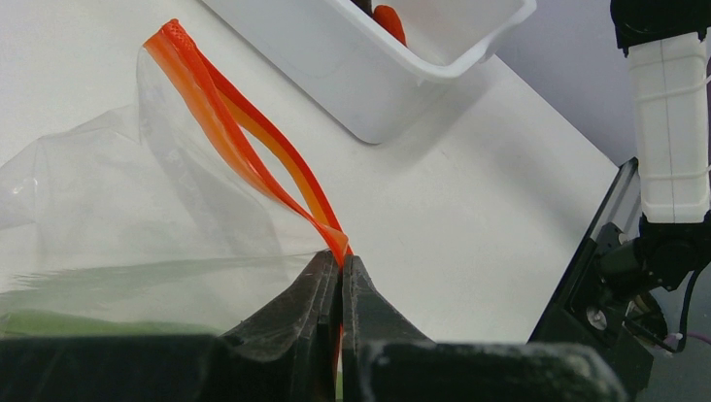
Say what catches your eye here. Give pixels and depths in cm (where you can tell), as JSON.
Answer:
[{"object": "zip-top bag", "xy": [83, 210], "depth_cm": 33.8}, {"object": "orange-red cone", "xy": [388, 19]}, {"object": "tub", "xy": [376, 84], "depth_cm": 42.5}, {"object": "zipper", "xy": [229, 132]}, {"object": "green leaf", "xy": [83, 320], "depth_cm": 29.7}]

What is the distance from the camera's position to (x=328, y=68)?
449 mm

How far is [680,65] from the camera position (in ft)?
1.253

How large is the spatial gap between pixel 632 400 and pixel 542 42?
22.60 inches

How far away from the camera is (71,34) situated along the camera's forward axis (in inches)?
16.68

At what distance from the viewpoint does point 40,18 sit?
41.9 cm

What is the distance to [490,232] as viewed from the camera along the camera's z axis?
50.8cm

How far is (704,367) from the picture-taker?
0.530 m

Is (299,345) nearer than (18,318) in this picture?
Yes

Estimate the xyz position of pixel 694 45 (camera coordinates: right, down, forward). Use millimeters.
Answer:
(296, -136, 369)

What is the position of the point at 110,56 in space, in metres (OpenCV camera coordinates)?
(-0.249, -0.146, 0.428)

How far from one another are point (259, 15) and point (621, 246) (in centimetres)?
51.3

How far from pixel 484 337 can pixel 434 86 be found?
0.255 metres

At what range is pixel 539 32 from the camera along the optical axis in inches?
28.93

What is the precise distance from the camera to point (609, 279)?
0.522 meters

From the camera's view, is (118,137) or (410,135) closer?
(118,137)

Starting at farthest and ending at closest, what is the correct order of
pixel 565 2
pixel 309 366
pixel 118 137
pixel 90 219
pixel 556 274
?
1. pixel 565 2
2. pixel 556 274
3. pixel 118 137
4. pixel 90 219
5. pixel 309 366

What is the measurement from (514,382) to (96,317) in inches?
13.60
